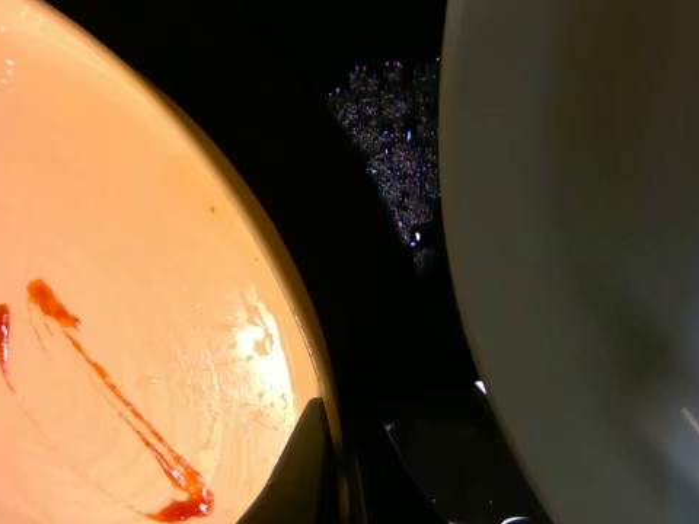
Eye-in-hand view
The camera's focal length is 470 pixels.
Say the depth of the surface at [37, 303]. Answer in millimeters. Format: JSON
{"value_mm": 104}
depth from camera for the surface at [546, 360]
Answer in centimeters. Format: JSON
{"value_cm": 7.6}
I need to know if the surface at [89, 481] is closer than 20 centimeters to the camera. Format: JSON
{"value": true}
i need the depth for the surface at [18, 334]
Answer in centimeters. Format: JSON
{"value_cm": 10.8}
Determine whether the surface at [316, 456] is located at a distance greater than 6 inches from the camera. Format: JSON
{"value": false}
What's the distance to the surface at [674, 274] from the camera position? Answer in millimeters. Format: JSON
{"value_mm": 65}
